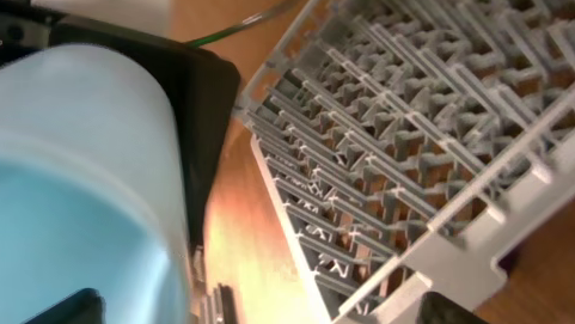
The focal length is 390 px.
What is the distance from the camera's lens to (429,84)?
47.7 centimetres

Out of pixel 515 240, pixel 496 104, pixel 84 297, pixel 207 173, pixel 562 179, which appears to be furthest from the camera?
pixel 496 104

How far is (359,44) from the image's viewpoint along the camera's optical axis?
2.034 ft

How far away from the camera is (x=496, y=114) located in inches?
14.90

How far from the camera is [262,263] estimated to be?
59.5 centimetres

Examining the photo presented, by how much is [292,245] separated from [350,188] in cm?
11.1

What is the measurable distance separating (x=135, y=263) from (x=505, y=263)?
0.327m

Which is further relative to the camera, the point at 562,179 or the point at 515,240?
the point at 515,240

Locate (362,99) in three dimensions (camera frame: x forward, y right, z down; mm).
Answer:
(548, 103, -86)

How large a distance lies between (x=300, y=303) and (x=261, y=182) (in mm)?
266

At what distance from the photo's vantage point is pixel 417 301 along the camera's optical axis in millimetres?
313

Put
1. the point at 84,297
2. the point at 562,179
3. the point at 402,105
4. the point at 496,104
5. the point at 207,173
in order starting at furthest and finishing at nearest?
the point at 402,105, the point at 496,104, the point at 562,179, the point at 207,173, the point at 84,297

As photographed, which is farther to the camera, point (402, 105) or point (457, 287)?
point (402, 105)

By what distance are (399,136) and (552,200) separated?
0.653 ft

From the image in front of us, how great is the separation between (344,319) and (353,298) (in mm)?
19

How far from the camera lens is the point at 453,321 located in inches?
3.15

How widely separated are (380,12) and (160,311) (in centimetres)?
60.9

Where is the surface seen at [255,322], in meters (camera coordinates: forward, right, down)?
(0.542, -0.046, 0.227)

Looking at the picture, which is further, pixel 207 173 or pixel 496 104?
pixel 496 104

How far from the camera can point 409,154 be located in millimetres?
461

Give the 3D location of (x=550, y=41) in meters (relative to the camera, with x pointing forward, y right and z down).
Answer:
(0.373, 0.240, -0.110)

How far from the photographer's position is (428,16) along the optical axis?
0.487 m

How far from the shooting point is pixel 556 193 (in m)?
0.283
